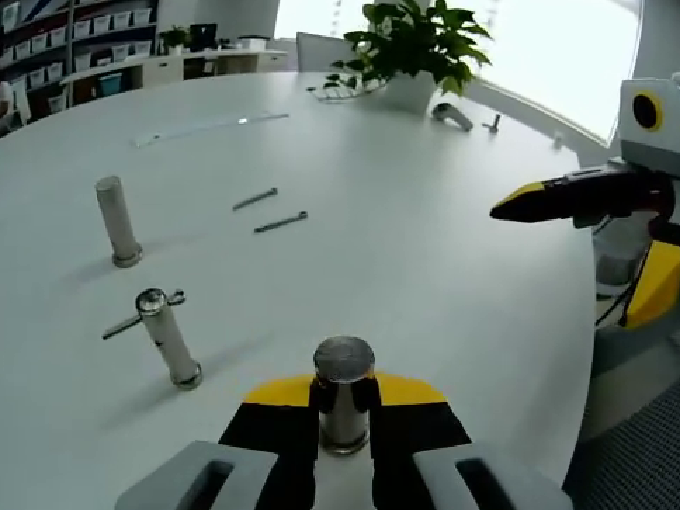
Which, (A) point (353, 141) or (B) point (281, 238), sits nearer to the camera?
(B) point (281, 238)

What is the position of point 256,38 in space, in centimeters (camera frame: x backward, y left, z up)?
(-294.8, 106.7, 274.7)

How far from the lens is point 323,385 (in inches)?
3.63

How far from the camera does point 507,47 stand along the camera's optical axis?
65.05 inches

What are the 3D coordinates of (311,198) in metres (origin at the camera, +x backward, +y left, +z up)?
(-0.293, 0.029, 0.056)

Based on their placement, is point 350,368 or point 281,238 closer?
point 350,368

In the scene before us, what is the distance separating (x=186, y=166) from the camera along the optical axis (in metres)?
0.308

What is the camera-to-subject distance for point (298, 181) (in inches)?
12.45

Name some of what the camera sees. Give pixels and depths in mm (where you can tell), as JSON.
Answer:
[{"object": "short grey cylindrical metal pin", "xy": [346, 363], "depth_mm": 94}, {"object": "thin wire cotter pin", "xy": [120, 328]}]

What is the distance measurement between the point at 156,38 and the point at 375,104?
5.003 metres

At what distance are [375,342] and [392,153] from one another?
341 mm

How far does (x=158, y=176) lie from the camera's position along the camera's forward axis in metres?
0.283

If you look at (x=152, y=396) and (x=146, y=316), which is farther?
(x=152, y=396)

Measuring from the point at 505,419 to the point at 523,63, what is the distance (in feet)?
8.391

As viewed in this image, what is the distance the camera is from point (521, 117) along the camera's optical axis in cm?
182.7

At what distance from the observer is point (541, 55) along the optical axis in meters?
1.497

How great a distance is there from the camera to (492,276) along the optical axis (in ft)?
0.811

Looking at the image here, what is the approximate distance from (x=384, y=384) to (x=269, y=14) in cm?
490.7
